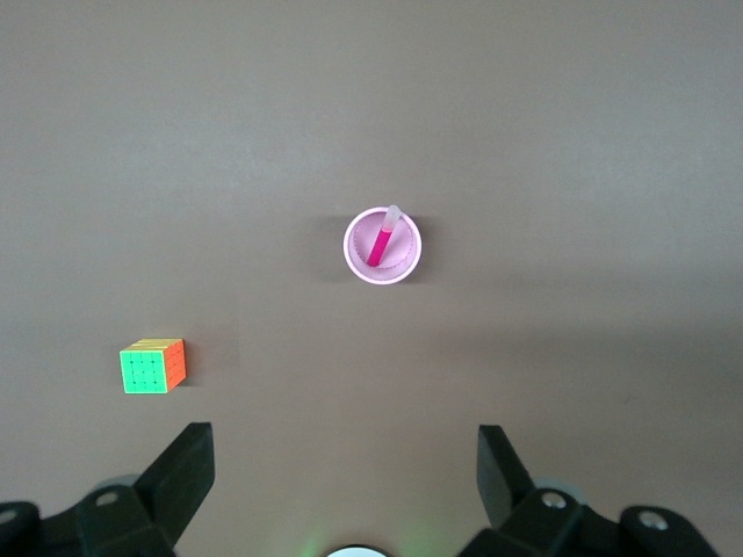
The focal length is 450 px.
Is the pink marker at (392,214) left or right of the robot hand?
Easy: right.
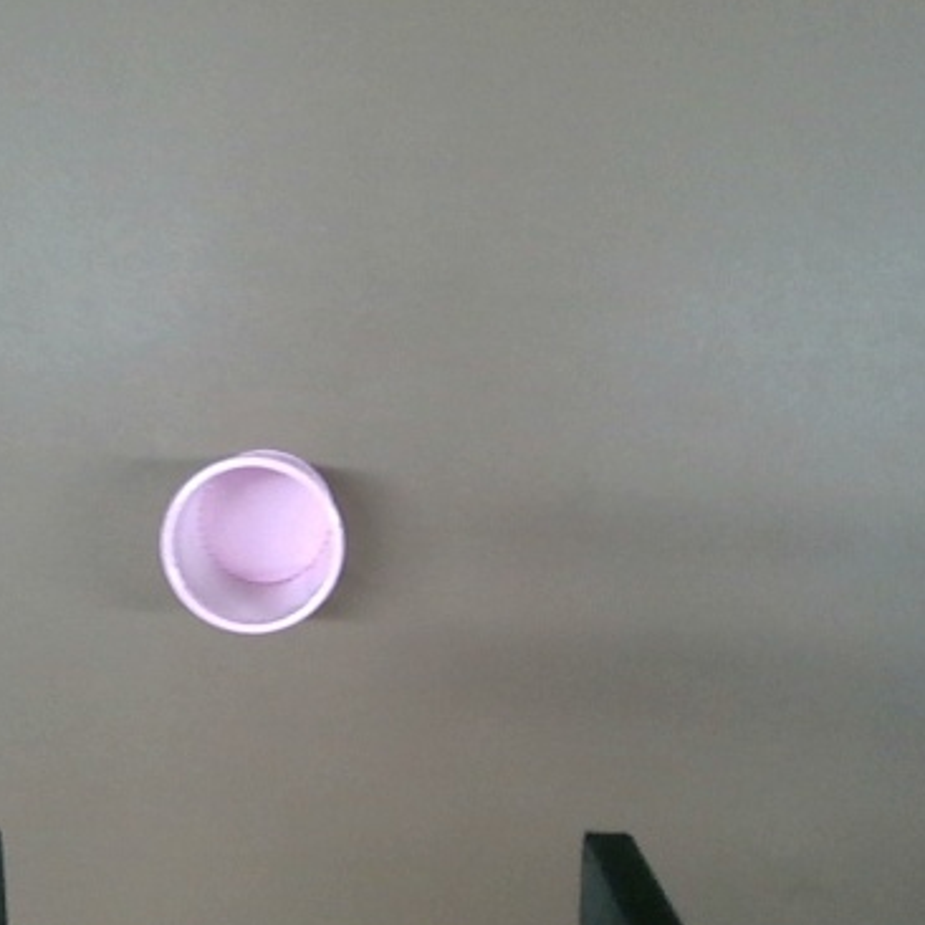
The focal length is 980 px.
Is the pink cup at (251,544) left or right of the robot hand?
Easy: left.
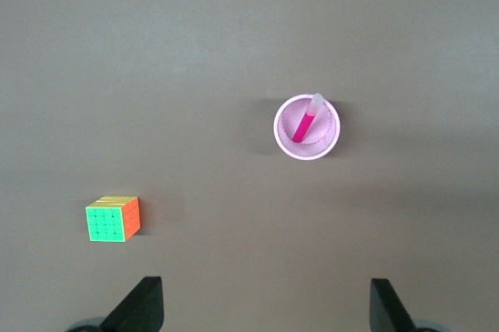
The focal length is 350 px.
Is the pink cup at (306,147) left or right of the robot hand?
Easy: right.
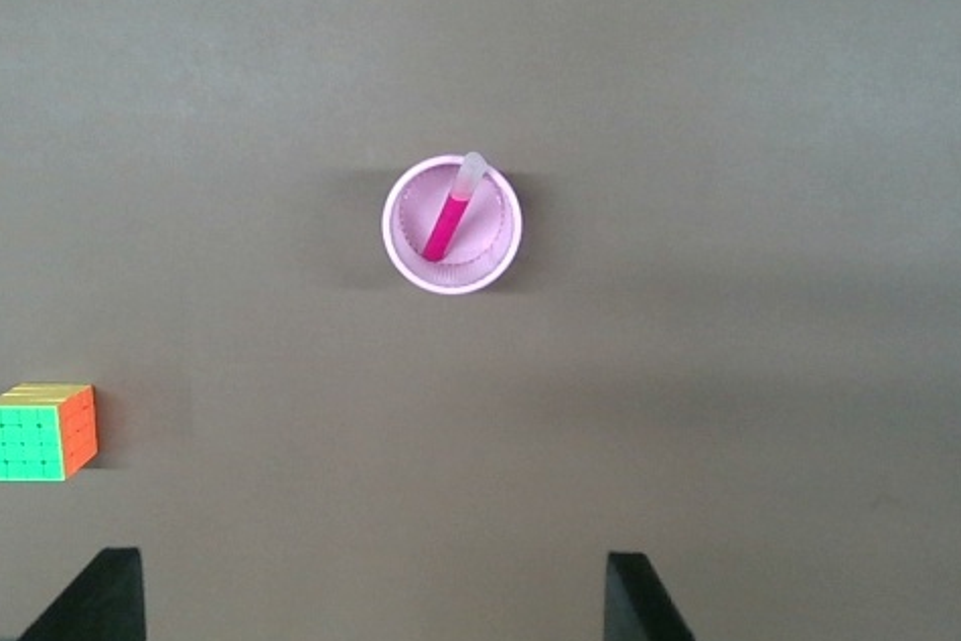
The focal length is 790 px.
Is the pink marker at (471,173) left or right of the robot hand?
Easy: right.
